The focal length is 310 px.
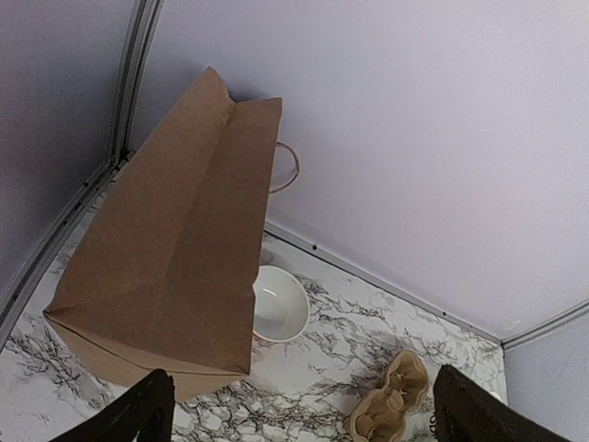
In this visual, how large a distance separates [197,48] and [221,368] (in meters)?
0.408

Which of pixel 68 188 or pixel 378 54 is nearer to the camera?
pixel 378 54

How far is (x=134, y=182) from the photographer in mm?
191

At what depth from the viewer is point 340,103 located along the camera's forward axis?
408mm

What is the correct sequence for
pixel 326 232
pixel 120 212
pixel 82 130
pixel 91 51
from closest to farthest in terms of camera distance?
pixel 120 212 → pixel 91 51 → pixel 82 130 → pixel 326 232

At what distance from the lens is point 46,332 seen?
290mm

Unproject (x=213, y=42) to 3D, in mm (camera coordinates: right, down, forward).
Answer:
(-118, -253, 366)

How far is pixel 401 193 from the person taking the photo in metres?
0.500

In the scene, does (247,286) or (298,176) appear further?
(298,176)

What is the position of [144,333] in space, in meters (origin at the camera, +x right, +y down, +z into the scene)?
(-0.087, 0.060, 0.153)

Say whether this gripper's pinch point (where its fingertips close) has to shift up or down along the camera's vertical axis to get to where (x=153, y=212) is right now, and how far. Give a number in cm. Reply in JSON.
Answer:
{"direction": "up", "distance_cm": 6.3}

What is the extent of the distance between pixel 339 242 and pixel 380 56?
36.4 centimetres

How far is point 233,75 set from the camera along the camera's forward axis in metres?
0.399

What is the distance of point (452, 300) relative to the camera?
2.296 ft

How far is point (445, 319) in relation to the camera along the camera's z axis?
2.326ft

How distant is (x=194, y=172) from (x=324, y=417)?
1.328 feet

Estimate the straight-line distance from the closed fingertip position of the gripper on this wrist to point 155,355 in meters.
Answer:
0.103

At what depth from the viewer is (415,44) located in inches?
12.87

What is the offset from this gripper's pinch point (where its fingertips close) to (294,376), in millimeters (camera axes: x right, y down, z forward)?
(-9, 176, 349)

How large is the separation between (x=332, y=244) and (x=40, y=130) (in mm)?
538

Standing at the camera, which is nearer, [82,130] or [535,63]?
[535,63]

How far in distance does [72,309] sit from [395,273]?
62.5cm

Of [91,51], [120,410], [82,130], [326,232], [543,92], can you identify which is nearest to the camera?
[120,410]

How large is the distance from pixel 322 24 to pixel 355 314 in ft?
1.602

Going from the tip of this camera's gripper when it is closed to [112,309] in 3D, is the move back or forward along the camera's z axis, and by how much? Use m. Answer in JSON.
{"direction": "forward", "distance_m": 0.055}

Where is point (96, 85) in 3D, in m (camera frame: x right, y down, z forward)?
(-0.290, -0.201, 0.345)

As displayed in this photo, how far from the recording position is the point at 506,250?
54.6 centimetres
